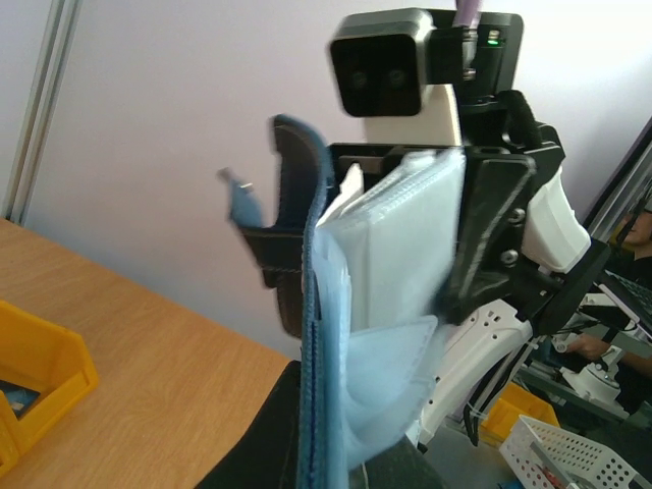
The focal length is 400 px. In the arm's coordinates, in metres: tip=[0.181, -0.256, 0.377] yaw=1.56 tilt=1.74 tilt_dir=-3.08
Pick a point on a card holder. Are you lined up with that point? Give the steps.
Card holder: at (387, 266)
Going straight down, the gripper lands: below the image
Offset right in the image ≈ 0.007 m
Offset up in the image ≈ 0.021 m
Image right, in the arm's axes = (cos(yaw), sin(yaw)) = (cos(1.56), sin(1.56)) = (0.011, 1.000)
Image up, in the arm's axes = (-sin(yaw), cos(yaw)) = (-1.000, 0.011)
Move = offset right · image right + offset up · image up = 0.007 · (0.011, 1.000) + 0.021 · (-1.000, 0.011) = (-0.021, 0.007) m
Target = tip + move = (0.181, -0.256) + (-0.021, 0.007) = (0.160, -0.249) m
Distance to move = √((-0.021)² + 0.007²) = 0.022 m
Lined up (within 0.02 m)? 0.022 ≥ 0.02, so no
